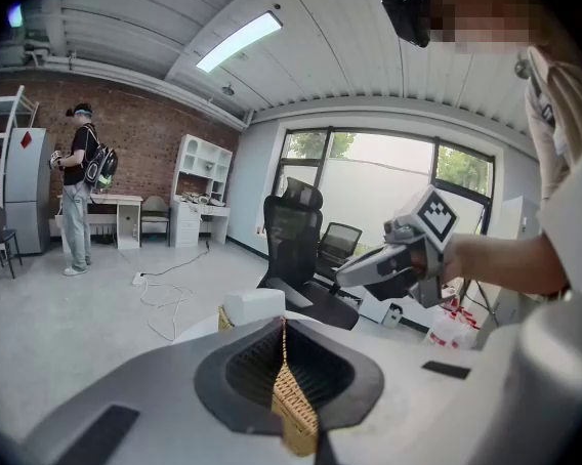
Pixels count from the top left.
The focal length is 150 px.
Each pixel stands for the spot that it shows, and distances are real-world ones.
How far would I have to move to get from the point at (x=269, y=103) to the point at (x=303, y=252) in a straight line? Reply in plain English.

Approximately 3.13m.

How far would I have to move to get from the point at (x=253, y=128) to the point at (x=350, y=310) in a straight line? Reply in plain English.

Approximately 3.79m.

How far would I have to move to get from the point at (x=337, y=118) to the point at (x=264, y=123) in a straight line? Reply in plain English.

Approximately 1.58m.

Guess how far the point at (x=350, y=310) is from the lens. Reply in plain English.

Around 0.93m.

distance camera the point at (x=222, y=135)
Reply in plain English.

The point at (x=222, y=135) sits about 2.95m away.

Please tell me whether the point at (x=303, y=252) or the point at (x=337, y=118) is farther from the camera. Reply in plain English.

My answer is the point at (x=337, y=118).

Guess how far the point at (x=269, y=103) is from the lens. Reply in plain English.

I'd estimate 2.58m.

